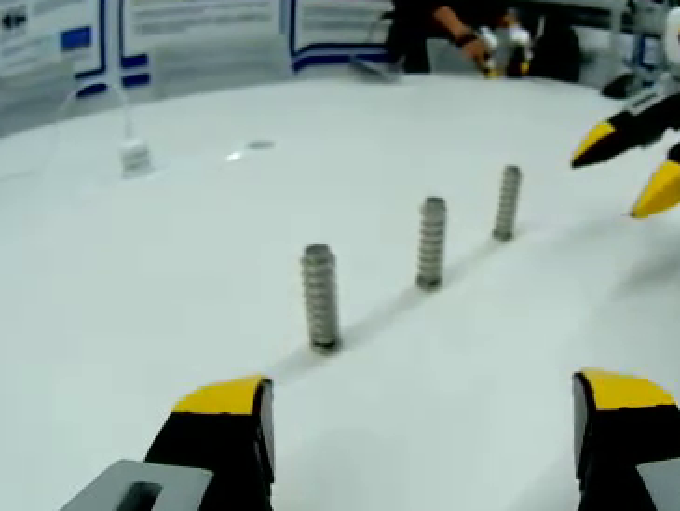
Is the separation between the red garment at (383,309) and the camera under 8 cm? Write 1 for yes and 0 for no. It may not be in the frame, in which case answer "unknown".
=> unknown
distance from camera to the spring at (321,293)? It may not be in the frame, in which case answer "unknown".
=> approx. 17.9 cm
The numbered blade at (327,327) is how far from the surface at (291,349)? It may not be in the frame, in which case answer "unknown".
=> unknown
